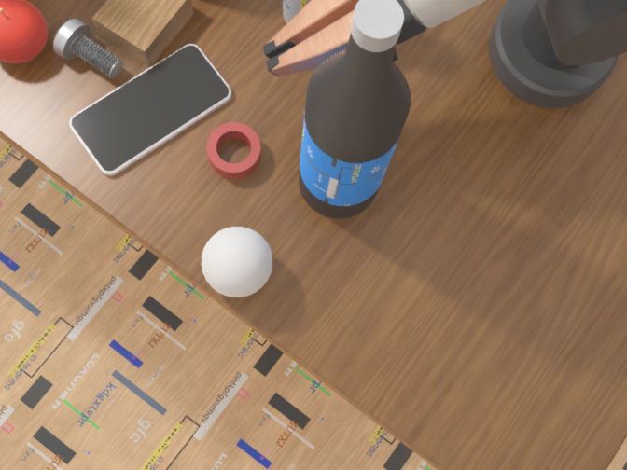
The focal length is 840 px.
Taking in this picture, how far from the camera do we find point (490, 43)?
81.7 centimetres

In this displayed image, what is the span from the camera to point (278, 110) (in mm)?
800

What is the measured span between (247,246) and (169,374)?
3.051 feet

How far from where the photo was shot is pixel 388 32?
492 millimetres

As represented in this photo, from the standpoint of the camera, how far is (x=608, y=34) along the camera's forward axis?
0.692 m

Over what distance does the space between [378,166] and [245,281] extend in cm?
15.0

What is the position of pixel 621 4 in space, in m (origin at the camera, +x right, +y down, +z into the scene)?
(0.244, -0.183, 0.658)

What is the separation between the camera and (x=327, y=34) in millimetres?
658

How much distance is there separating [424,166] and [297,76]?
15.1 cm

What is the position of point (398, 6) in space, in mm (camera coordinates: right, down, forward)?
(51, -136, 497)

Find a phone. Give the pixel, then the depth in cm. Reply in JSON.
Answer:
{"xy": [150, 109], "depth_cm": 78.5}

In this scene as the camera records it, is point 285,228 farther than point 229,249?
Yes

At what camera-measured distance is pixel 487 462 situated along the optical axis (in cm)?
72.4

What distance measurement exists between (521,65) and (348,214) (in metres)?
0.218

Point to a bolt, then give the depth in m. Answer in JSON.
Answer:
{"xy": [84, 48], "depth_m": 0.778}

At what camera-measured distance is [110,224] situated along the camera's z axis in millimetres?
1641

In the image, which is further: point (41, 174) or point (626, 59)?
point (41, 174)

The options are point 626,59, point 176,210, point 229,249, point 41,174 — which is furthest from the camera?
point 41,174

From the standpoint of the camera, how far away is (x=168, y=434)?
1.543m

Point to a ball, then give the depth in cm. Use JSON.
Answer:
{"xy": [237, 261], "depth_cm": 69.7}

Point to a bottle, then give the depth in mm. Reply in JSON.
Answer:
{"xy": [355, 115], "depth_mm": 573}
